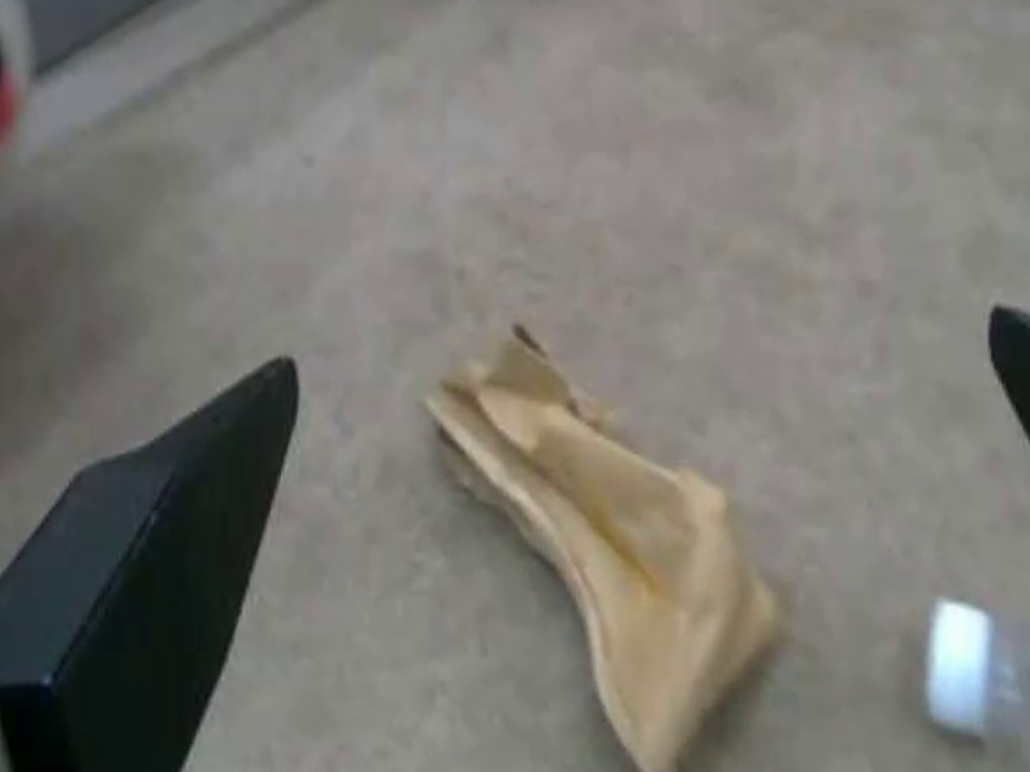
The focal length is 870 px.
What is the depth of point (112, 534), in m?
0.085
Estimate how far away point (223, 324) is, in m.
0.528
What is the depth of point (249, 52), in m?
0.820
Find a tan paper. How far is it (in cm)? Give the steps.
Location: (640, 537)
Edge pixels: (562, 573), (708, 483)
Size in pixels = sqrt((708 - 562)**2 + (573 - 483)**2) = 172 px
True size ~ 6.7 cm
Depth = focal length * true size / size in pixels = 870 * 6.7 / 172 = 33.9 cm
